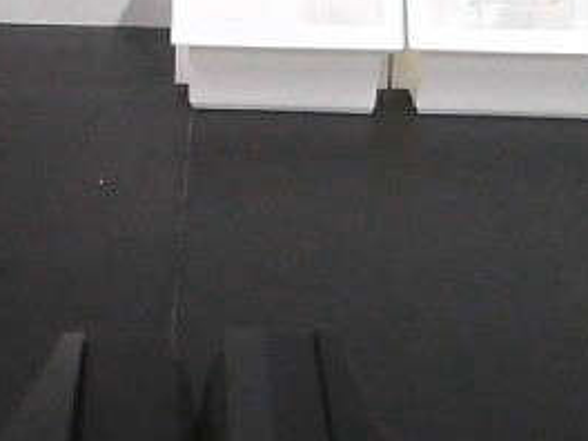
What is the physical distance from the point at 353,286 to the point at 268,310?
0.049 meters

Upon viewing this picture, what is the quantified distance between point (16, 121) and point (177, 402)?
0.643 metres

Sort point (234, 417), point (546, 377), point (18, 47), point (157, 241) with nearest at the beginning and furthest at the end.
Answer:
point (234, 417)
point (546, 377)
point (157, 241)
point (18, 47)

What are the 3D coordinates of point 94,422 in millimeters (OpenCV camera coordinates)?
(-18, 18, 101)

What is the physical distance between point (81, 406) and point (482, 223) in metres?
0.526

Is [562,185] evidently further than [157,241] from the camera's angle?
Yes

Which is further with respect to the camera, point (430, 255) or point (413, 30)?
point (413, 30)

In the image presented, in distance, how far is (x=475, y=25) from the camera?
794mm

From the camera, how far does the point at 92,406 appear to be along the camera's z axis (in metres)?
0.103

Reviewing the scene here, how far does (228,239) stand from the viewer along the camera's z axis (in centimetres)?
58.1

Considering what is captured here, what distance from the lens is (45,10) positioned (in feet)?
3.060

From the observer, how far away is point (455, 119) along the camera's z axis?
758 mm

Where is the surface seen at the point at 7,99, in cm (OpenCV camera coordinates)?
(-20.1, -8.5, 75.9)

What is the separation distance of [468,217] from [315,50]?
0.175 m

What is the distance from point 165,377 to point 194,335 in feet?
1.274

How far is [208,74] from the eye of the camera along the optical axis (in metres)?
0.743

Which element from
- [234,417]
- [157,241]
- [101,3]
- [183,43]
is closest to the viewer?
[234,417]

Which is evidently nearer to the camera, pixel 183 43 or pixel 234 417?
pixel 234 417

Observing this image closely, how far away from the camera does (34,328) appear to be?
0.491 m

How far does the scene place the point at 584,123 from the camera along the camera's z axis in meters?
0.761

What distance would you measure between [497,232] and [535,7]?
0.907 ft

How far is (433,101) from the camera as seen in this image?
0.760 meters

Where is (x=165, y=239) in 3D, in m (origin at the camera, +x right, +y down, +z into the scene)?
(-0.067, 0.010, 0.577)
